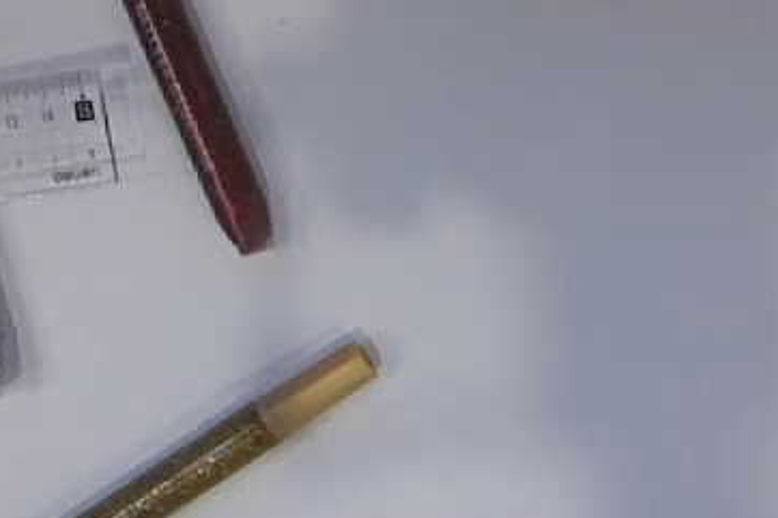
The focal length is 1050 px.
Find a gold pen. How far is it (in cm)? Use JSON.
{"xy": [173, 480], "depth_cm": 28.9}
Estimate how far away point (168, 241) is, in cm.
29.1
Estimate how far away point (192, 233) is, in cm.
29.1
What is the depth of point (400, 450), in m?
0.298
